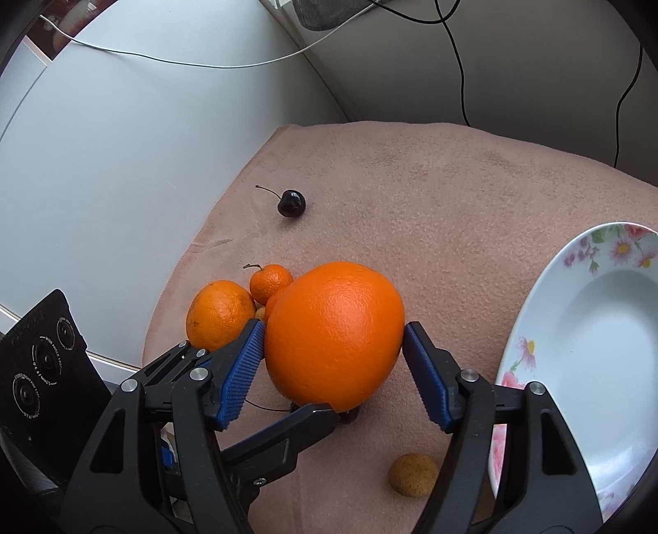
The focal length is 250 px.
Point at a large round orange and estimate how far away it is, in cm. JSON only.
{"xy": [334, 329], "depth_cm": 9.5}
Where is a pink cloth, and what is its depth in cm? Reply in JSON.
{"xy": [462, 214], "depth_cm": 16.3}
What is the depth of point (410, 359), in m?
0.101
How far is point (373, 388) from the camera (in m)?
0.101
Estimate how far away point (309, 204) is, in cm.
25.1
